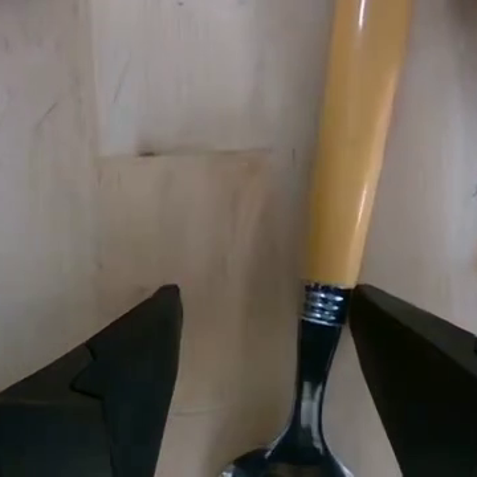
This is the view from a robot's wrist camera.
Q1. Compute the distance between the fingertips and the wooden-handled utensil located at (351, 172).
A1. That's about 1.5 in.

